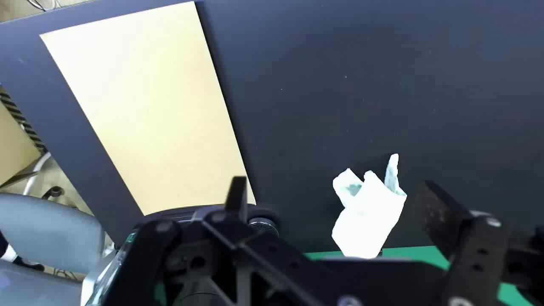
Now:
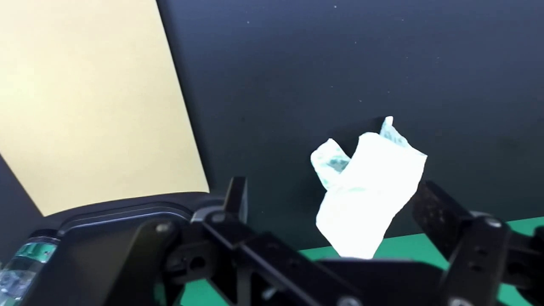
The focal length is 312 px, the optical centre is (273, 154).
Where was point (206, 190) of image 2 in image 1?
[254, 203]
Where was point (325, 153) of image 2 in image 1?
[344, 179]
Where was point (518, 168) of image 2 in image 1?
[522, 195]
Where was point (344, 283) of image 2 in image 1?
on the gripper
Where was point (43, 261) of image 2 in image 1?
hidden
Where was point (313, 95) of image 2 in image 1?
[332, 137]
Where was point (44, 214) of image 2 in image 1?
[144, 214]
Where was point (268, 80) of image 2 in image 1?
[298, 127]
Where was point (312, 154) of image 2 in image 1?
[334, 179]
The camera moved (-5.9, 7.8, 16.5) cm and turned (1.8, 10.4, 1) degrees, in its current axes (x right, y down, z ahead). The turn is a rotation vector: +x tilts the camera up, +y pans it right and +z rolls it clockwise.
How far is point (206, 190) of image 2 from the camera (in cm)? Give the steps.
Match in image 1: (254, 203)
Lens distortion: small
Without the rotation = (254, 203) rotated by (-1.8, -10.4, -1) degrees = (197, 215)
Parallax in y = 215 − 190 = 25 px
Pixels from centre = 215 − 154 = 61 px
Depth = (focal length × move down − pixels from centre × move ahead) ÷ parallax = (312 × 7.8 − 61 × 16.5) ÷ 25 = (2433.6 − 1006.5) ÷ 25 = 1427.1 ÷ 25 = 57.1 cm
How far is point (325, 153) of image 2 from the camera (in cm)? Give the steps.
Match in image 1: (344, 179)
Lens distortion: small
Without the rotation = (344, 179) rotated by (-1.8, -10.4, -1) degrees = (287, 187)
Parallax in x = 287 − 325 = -38 px
Pixels from centre = 287 − 273 = 14 px
Depth = (focal length × move right − pixels from centre × move ahead) ÷ parallax = (312 × (-5.9) − 14 × 16.5) ÷ (-38) = (-1840.8 − 231) ÷ (-38) = -2071.8 ÷ (-38) = 54.5 cm
